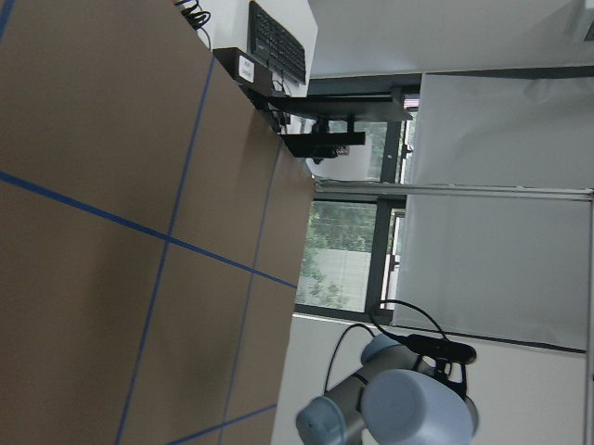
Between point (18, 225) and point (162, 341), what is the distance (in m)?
0.405

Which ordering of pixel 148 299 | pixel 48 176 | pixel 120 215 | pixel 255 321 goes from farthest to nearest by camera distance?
pixel 255 321 → pixel 148 299 → pixel 120 215 → pixel 48 176

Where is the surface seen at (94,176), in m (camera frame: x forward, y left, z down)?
(0.664, 0.313, -0.074)

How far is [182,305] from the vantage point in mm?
920

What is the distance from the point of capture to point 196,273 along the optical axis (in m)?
0.956

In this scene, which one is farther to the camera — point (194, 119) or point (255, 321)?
point (255, 321)

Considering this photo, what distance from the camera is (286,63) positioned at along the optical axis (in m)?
1.532

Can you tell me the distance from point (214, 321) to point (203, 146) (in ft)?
1.365

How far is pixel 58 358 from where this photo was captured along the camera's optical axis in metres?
0.633

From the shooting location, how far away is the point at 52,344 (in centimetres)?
62.1

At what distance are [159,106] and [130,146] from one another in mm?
109

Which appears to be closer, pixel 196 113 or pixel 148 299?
pixel 148 299

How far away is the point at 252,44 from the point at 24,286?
39.13 inches

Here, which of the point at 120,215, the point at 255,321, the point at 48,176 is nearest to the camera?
the point at 48,176

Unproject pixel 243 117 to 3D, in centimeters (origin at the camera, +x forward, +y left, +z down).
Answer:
(106.9, 13.2, -26.6)

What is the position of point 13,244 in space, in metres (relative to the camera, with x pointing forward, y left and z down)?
(0.544, 0.359, 0.025)

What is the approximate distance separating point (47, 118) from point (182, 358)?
57.0 cm

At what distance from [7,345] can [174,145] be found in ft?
1.484

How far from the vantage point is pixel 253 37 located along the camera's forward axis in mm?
1309

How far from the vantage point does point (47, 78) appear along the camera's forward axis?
0.566 m

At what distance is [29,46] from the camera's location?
0.535 meters

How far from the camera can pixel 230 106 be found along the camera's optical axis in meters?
1.008
